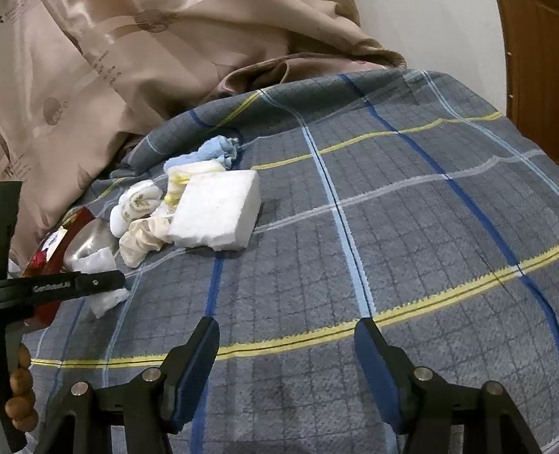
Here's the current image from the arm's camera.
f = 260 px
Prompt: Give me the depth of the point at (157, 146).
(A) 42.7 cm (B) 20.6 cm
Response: (A) 42.7 cm

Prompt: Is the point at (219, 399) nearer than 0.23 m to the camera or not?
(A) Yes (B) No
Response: (A) Yes

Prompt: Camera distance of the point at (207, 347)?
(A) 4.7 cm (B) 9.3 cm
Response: (B) 9.3 cm

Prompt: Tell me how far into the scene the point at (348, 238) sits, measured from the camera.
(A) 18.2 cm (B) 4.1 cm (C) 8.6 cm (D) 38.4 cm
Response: (A) 18.2 cm

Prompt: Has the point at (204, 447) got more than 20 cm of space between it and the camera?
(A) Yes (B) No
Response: (B) No

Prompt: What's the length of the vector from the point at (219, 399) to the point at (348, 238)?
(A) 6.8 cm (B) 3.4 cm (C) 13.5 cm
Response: (C) 13.5 cm

